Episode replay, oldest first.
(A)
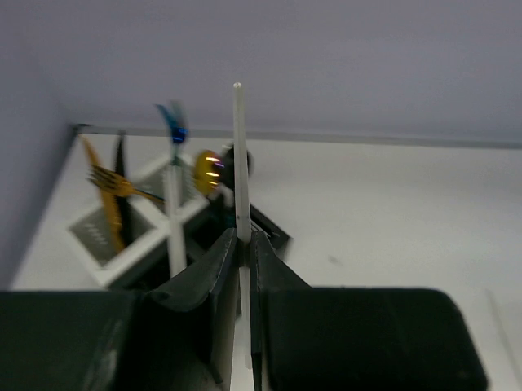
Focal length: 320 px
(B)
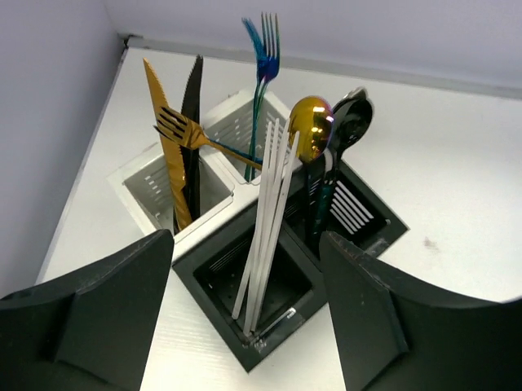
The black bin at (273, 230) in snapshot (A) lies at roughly 39.7 cm from the camera.
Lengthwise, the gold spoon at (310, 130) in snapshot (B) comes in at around 5.5 cm.
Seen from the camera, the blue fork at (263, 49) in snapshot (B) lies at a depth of 31.0 cm.
